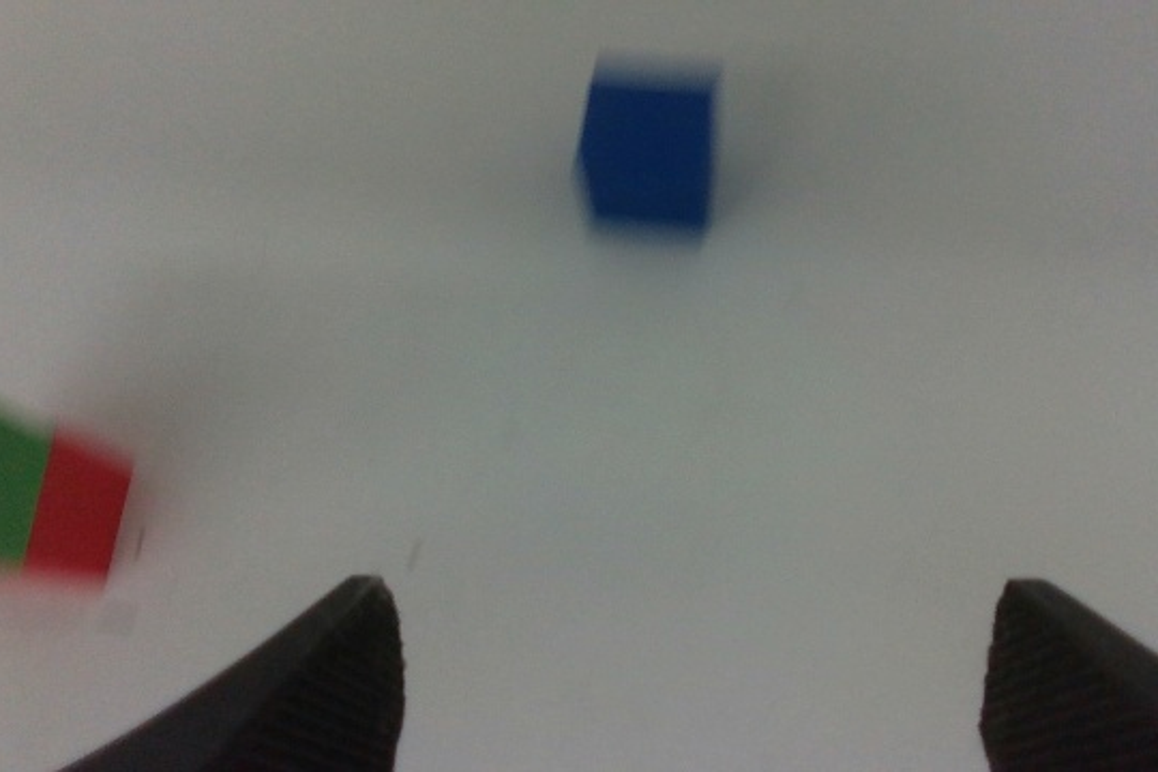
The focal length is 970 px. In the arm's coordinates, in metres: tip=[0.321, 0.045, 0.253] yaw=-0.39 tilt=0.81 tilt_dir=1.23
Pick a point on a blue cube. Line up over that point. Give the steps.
Blue cube: at (650, 146)
Spot straight below the gripper: below the picture
Offset right in the picture ≈ -0.012 m
Offset up in the picture ≈ 0.221 m
Picture right, in the arm's axes = (cos(yaw), sin(yaw)) = (cos(-0.39), sin(-0.39)) = (0.925, -0.380)
Picture up, in the arm's axes = (-sin(yaw), cos(yaw)) = (0.380, 0.925)
Move = offset right × picture right + offset up × picture up = -0.012 × (0.925, -0.380) + 0.221 × (0.380, 0.925) = (0.073, 0.209) m
New position = tip + move = (0.321, 0.045) + (0.073, 0.209) = (0.394, 0.254) m
Length of the move = √(0.073² + 0.209²) = 0.221 m
Lined up already (within 0.02 m)? 0.221 ≥ 0.02, so no
